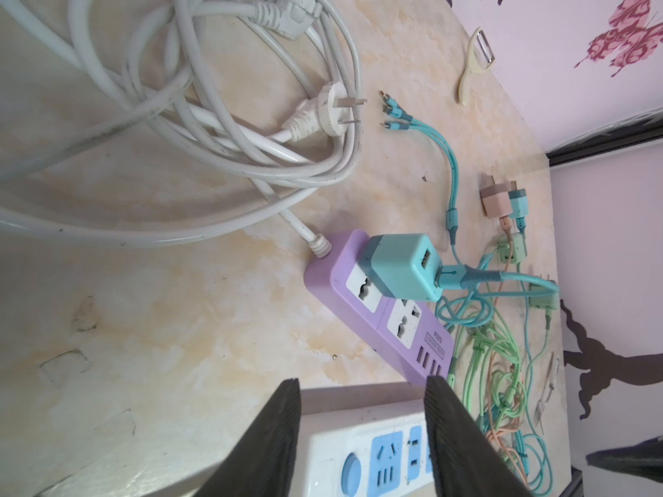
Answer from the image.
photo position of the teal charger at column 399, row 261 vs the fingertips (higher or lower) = higher
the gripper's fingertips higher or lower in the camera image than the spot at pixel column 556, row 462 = higher
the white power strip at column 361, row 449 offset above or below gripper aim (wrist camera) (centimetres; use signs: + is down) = 11.0
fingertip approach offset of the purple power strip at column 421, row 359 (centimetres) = 10.4
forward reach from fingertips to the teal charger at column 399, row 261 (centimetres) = 8.4
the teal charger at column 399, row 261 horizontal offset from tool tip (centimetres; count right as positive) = 2.5
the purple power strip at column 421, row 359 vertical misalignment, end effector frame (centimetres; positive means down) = 10.4
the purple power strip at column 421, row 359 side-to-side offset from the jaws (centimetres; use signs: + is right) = 5.3
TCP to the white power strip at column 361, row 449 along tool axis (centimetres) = 4.3
